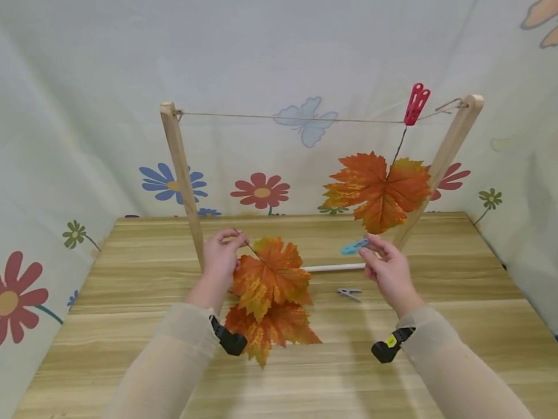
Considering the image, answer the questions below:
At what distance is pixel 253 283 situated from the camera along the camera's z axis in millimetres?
533

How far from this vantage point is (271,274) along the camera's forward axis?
0.551 meters

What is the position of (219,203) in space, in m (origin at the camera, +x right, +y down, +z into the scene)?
(-0.160, -0.018, 0.773)

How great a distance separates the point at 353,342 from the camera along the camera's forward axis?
0.564 metres

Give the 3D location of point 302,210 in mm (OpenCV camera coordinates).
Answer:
(68, 5, 821)

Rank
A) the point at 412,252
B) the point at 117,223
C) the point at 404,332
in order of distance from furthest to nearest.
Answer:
the point at 117,223 > the point at 412,252 > the point at 404,332

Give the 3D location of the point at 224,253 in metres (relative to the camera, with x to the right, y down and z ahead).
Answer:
(-0.092, 0.082, 0.480)

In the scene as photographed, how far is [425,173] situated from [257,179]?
374 mm

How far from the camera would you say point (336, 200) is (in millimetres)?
498

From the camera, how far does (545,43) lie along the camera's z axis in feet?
1.472

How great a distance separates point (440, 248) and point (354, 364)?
0.401 m

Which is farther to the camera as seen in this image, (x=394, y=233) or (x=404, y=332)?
(x=394, y=233)

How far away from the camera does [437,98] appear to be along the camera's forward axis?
52.1 cm

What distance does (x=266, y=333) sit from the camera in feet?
1.876

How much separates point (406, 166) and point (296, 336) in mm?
411

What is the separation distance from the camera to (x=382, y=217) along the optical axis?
0.492 m

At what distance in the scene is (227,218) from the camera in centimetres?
84.1

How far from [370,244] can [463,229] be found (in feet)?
1.418

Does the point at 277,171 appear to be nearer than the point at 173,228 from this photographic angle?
Yes

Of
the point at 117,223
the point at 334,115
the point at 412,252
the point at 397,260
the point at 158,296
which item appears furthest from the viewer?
the point at 117,223

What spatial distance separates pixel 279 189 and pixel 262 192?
44mm

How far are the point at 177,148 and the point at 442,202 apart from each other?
2.462ft
